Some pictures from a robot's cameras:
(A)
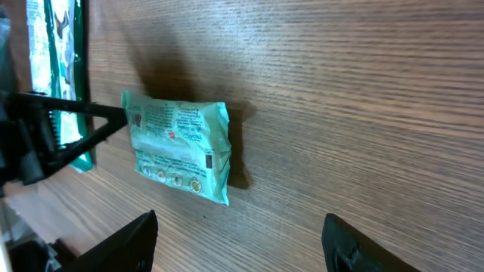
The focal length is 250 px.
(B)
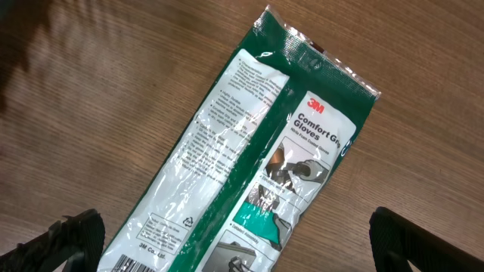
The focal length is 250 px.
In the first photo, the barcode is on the left.
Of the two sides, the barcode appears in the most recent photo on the left.
